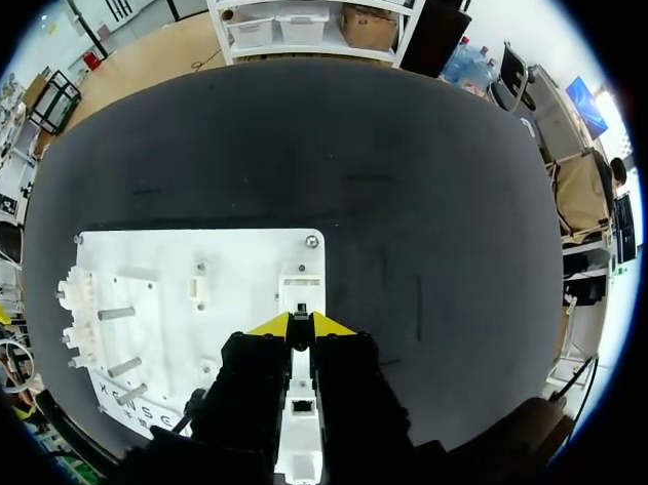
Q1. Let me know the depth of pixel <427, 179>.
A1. 7.2 inches

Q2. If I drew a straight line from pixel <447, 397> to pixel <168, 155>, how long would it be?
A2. 14.7 inches

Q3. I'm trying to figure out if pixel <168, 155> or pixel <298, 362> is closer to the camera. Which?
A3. pixel <298, 362>

